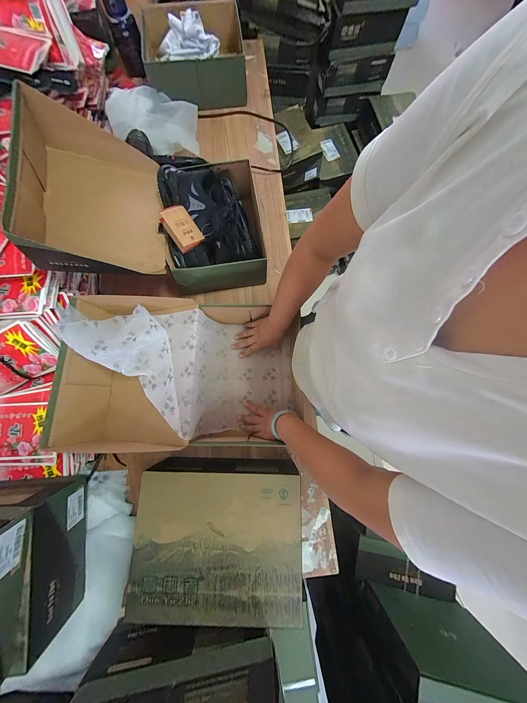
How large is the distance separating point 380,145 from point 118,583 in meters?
0.902

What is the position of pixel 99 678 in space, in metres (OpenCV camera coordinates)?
(-0.276, 0.548, 0.380)

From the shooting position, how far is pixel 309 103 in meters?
1.168

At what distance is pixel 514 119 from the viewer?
0.146 m

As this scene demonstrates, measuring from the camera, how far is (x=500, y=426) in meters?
0.152

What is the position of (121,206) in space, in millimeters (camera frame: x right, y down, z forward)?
(-372, -379, 594)

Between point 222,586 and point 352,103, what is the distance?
6.507ft

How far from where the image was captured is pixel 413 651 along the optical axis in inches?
21.28

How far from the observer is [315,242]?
374mm

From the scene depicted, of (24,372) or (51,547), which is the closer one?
(51,547)

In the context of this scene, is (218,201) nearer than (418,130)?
No

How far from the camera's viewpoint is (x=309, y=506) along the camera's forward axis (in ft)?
1.853

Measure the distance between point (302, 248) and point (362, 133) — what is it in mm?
1490

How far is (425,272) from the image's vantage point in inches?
7.57

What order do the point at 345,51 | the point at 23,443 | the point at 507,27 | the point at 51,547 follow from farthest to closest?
the point at 345,51, the point at 23,443, the point at 51,547, the point at 507,27

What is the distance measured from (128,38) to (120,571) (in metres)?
1.605

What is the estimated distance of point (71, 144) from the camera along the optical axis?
0.551 metres

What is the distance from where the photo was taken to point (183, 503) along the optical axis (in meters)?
0.436

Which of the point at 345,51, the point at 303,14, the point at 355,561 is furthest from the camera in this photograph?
the point at 345,51

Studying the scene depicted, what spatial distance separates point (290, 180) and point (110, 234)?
978mm

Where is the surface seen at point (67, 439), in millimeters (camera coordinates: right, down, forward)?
(-427, 191, 493)

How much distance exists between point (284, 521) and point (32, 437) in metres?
0.570

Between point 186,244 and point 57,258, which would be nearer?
point 57,258
